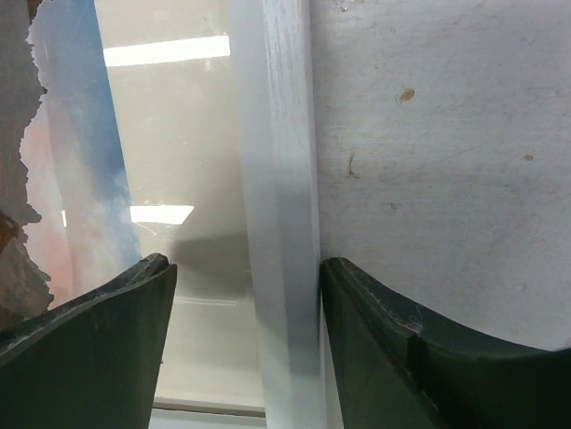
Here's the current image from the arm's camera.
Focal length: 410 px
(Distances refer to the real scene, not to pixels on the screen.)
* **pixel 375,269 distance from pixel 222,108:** 8.1cm
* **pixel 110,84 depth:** 14.2cm
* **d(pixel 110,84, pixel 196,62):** 3.4cm
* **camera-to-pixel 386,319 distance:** 8.6cm
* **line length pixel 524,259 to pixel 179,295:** 13.1cm
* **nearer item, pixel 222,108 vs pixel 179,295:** pixel 222,108
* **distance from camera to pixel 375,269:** 15.3cm
